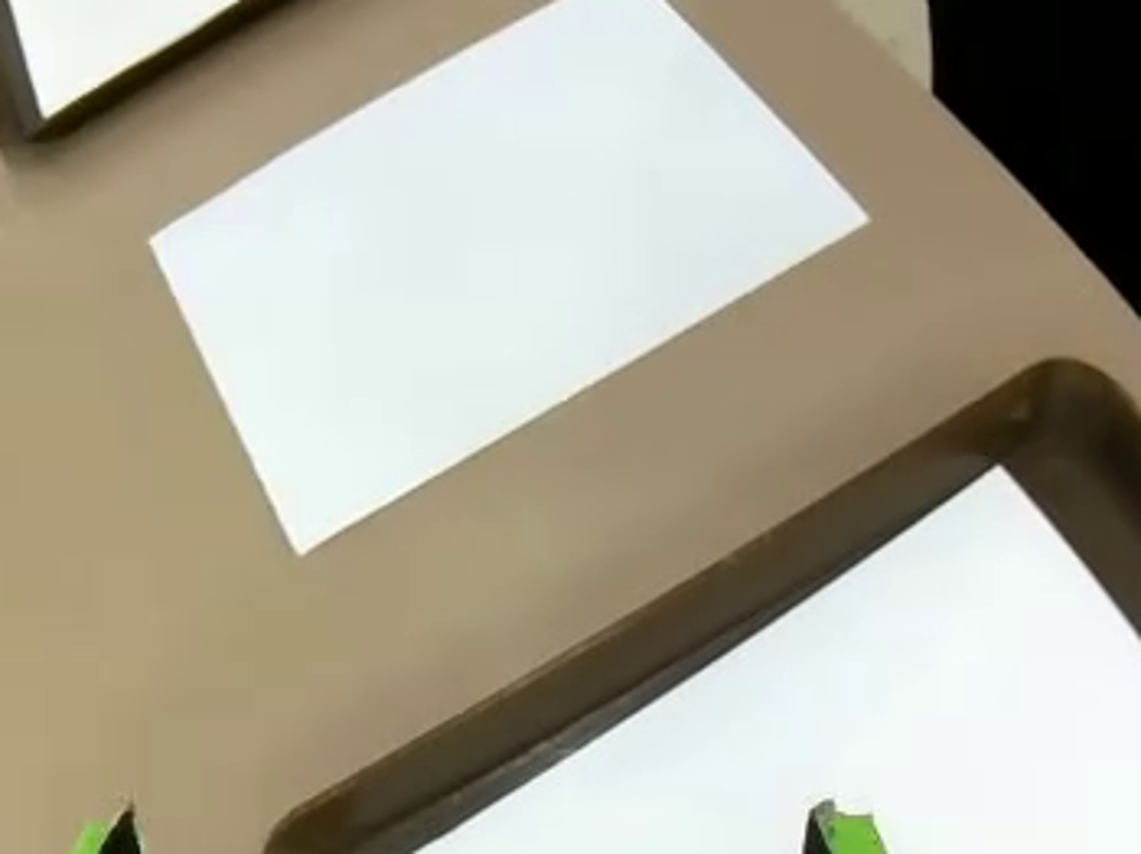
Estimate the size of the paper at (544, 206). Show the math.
Actual size ≈ 29.4 cm
Endpoints: (224, 395), (747, 88)
Size in the image = √((747 - 224)² + (395 - 88)²) = 606 px
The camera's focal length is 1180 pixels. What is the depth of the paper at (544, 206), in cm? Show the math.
Distance from the camera = focal length · actual size / size in the image = 1180 · 29.4 / 606 = 57.2 cm
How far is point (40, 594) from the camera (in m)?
0.53
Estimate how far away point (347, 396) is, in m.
0.53
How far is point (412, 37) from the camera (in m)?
0.61
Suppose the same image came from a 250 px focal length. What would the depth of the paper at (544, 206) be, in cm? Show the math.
Distance from the camera = focal length · actual size / size in the image = 250 · 29.4 / 606 = 12.1 cm
